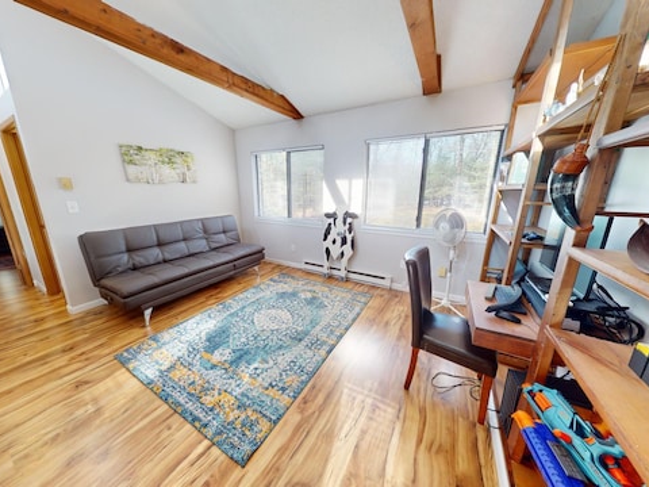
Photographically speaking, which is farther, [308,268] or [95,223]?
[308,268]

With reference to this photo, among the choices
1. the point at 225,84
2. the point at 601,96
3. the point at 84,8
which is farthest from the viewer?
the point at 225,84

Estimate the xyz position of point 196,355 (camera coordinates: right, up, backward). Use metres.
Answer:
(-1.08, -0.93, -1.95)

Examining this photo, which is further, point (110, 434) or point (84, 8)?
point (84, 8)

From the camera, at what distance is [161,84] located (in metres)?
3.01

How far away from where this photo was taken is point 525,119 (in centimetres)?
234

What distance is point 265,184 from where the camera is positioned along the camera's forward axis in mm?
4088

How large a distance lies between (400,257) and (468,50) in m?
2.12

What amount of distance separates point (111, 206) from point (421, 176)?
3700 mm

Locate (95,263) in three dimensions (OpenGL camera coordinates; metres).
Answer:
(-2.41, -0.21, -2.39)

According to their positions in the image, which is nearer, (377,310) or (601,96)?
(601,96)

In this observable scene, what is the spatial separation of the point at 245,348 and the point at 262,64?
2.88 metres

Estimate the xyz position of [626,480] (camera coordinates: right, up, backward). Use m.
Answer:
(0.78, -0.62, -0.67)

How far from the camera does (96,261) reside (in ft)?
7.85

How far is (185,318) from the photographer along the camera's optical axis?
8.08ft

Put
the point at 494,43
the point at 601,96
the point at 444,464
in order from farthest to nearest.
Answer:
1. the point at 494,43
2. the point at 444,464
3. the point at 601,96

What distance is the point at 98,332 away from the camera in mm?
2203

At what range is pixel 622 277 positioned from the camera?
629mm

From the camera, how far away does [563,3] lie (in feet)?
4.45

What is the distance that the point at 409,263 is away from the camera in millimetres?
1435

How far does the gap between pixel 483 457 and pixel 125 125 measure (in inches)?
170

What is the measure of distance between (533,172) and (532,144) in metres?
0.18

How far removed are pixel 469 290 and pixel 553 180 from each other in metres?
0.97
